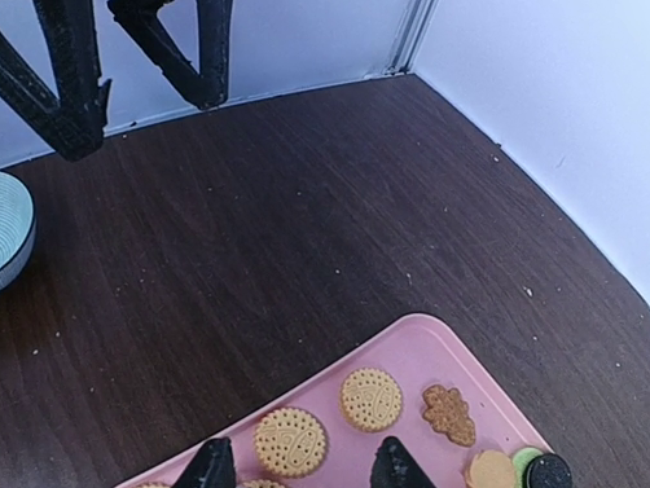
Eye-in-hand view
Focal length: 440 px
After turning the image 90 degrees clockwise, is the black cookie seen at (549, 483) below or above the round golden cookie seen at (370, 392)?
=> below
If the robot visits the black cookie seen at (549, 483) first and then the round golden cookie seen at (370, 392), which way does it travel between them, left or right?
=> left
